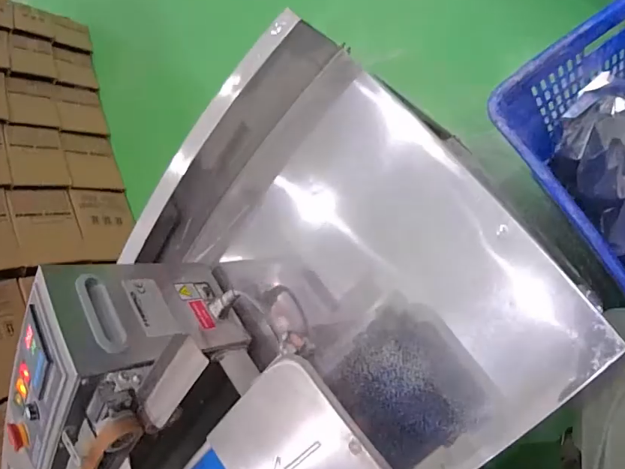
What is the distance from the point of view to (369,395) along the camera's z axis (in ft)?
1.605

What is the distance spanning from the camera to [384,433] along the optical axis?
0.479 meters

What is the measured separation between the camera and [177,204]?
668 mm

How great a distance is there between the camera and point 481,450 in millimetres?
416

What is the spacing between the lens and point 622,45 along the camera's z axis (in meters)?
0.522

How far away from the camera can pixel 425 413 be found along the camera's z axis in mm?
452
